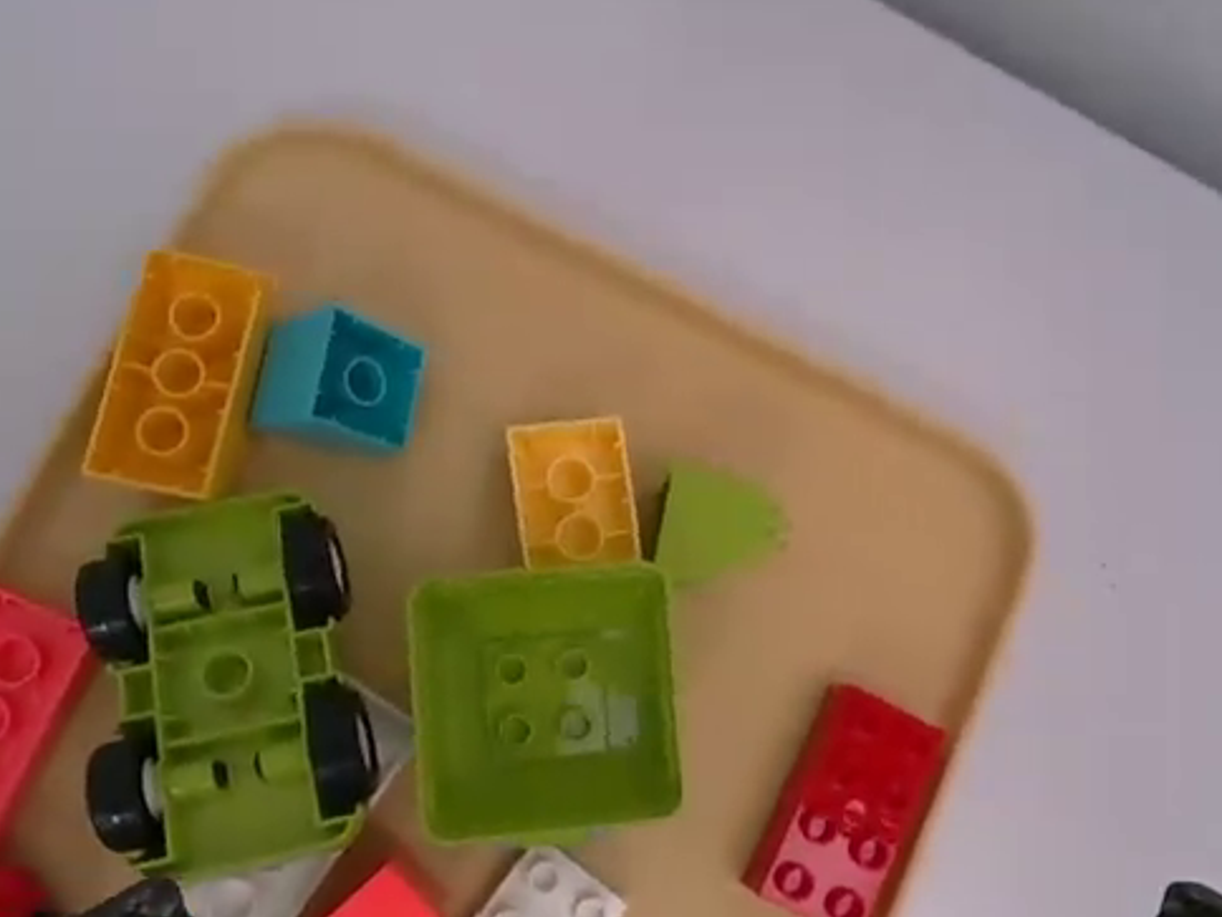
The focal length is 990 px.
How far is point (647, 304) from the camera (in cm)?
30.3
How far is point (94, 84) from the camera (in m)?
0.289
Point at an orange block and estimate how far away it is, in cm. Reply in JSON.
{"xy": [180, 372], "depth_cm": 26.4}
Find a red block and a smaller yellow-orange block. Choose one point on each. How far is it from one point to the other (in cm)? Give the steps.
Red block: at (844, 812), depth ≈ 27.4 cm
Smaller yellow-orange block: at (576, 496), depth ≈ 27.3 cm
Gap in the image plane ≈ 11.5 cm
Depth gap = 27.4 - 27.3 = 0.1 cm
Straight-line distance = √(gap in the image plane² + depth gap²) = √(11.5² + 0.1²) = 11.5 cm
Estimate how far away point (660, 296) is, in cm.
30.1
